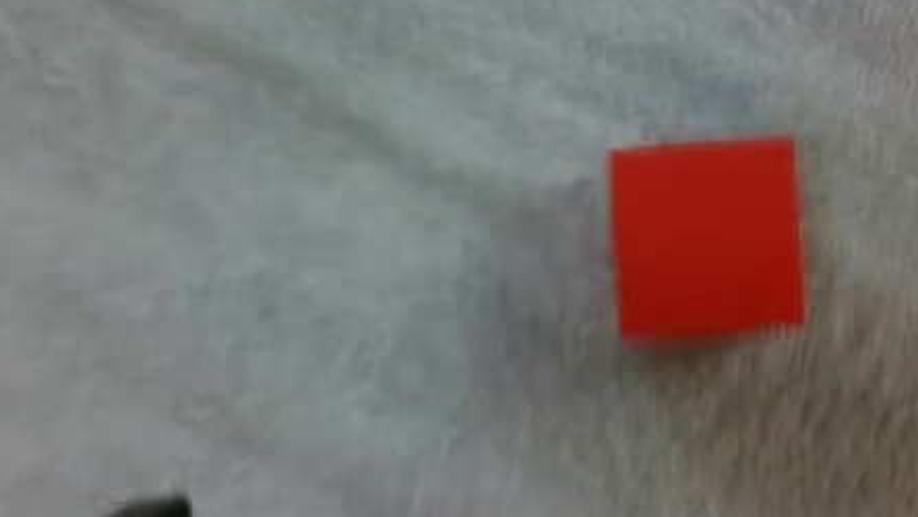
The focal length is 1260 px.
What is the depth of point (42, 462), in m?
0.303
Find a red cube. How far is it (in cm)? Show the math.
Location: (708, 234)
Endpoints: (703, 141), (713, 338)
Apparent size = √((713 − 703)² + (338 − 141)²) = 197 px
True size ≈ 4.2 cm
Distance = focal length × true size ÷ apparent size = 1260 × 4.2 ÷ 197 = 26.9 cm
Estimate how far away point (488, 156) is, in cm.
30.4
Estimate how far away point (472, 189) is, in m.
0.304
